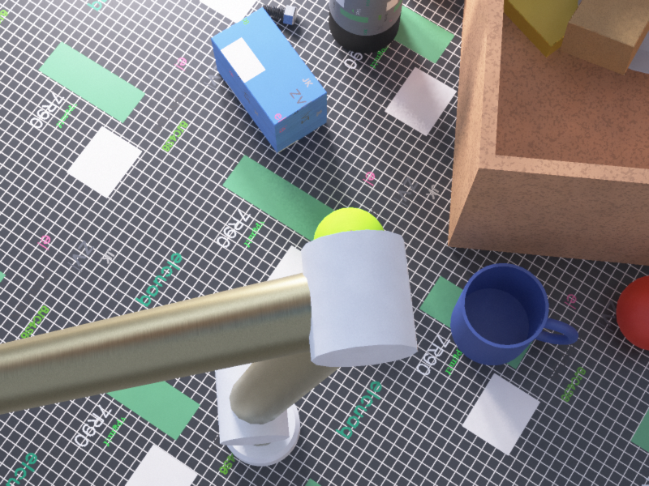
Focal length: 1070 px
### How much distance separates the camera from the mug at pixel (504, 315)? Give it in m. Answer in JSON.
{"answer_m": 1.049}

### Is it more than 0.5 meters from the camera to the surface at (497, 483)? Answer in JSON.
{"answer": true}

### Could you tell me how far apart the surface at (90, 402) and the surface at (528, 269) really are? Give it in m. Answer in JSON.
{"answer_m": 0.448}

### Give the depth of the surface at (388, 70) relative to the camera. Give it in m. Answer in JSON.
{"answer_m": 1.130}

